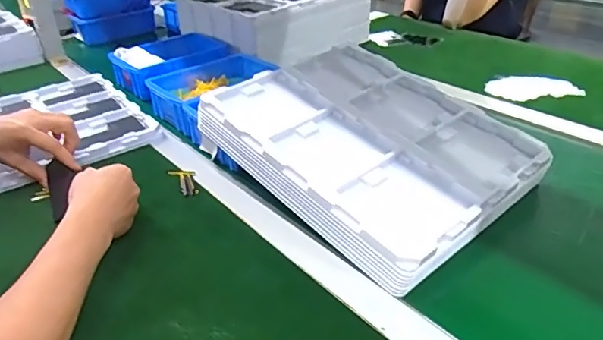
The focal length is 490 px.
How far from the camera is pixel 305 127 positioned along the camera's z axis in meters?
0.578

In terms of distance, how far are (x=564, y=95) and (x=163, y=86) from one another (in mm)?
643

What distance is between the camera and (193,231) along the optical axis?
53.9 cm

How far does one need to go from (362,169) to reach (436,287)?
0.467 ft

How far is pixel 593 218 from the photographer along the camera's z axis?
58.0 cm

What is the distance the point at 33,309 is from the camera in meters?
0.357

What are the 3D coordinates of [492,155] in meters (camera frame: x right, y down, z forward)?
(0.218, -0.017, 0.597)

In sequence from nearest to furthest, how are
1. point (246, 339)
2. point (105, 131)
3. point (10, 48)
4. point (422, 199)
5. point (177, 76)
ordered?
point (246, 339), point (422, 199), point (105, 131), point (177, 76), point (10, 48)

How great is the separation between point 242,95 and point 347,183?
191 millimetres

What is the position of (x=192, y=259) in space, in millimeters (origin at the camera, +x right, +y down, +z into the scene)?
(-114, 94, 504)

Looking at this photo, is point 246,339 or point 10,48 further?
point 10,48

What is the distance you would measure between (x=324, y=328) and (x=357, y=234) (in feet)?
0.296

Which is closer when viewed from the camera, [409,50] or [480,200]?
[480,200]

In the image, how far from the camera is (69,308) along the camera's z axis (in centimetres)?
39.1

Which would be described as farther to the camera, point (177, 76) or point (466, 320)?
point (177, 76)

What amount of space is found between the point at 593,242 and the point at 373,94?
0.949 ft

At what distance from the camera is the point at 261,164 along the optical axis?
1.751ft

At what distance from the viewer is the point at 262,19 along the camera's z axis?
0.911 meters

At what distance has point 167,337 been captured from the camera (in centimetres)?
42.0

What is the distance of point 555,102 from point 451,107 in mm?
260

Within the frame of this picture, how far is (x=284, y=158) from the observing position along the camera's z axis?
525 millimetres

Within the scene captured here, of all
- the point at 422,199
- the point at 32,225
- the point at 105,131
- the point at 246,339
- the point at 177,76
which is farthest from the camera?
the point at 177,76

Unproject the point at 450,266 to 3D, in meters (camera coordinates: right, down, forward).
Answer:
(0.155, 0.102, 0.541)
